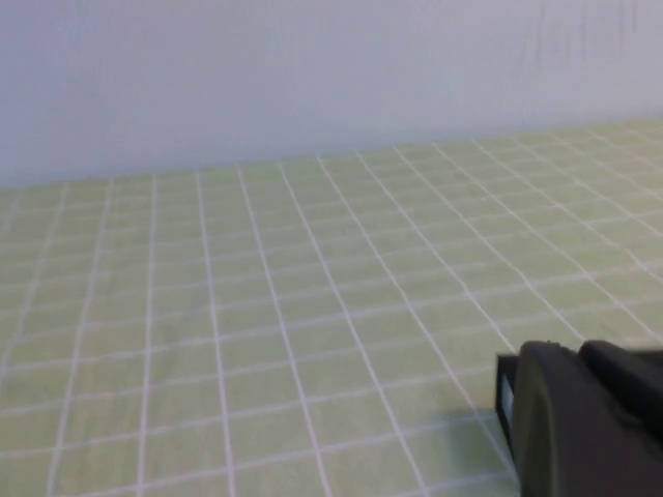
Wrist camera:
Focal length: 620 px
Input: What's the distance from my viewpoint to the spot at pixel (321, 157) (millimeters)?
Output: 761 mm
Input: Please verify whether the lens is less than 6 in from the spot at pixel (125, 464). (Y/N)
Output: N
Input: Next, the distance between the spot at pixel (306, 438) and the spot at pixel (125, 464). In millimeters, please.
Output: 103 mm
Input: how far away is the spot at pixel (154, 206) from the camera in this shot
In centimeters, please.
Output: 67.3 cm
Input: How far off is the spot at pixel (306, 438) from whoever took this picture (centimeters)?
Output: 36.4 cm
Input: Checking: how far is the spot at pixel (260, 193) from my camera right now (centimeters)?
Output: 68.0 cm
